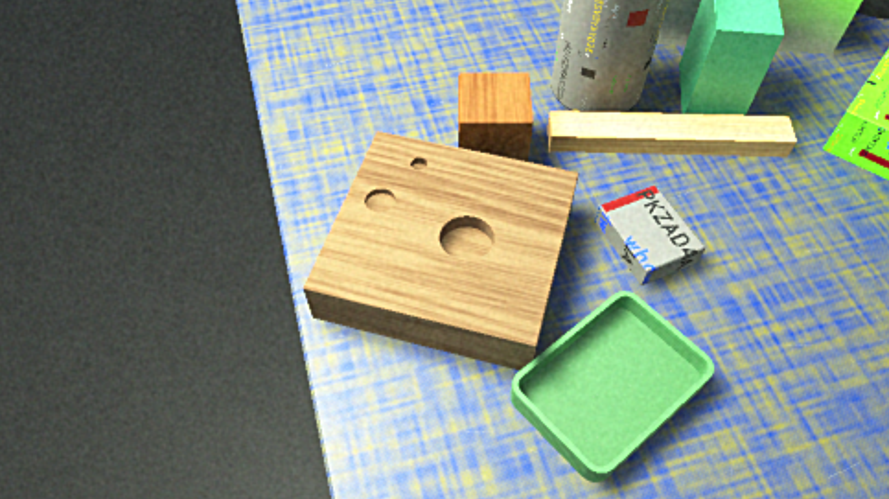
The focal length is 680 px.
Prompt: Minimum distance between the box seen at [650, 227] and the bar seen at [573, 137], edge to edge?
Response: Roughly 4.2 centimeters

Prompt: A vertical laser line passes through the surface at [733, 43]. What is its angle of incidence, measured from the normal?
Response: Roughly 90 deg

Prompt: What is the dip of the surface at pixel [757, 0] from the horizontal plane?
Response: Roughly 1 deg

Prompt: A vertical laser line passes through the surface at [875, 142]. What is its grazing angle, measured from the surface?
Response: Roughly 0 deg

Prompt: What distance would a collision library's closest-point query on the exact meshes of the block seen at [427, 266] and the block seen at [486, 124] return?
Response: Roughly 0.7 centimeters

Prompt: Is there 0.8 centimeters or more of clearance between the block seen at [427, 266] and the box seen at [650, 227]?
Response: Yes

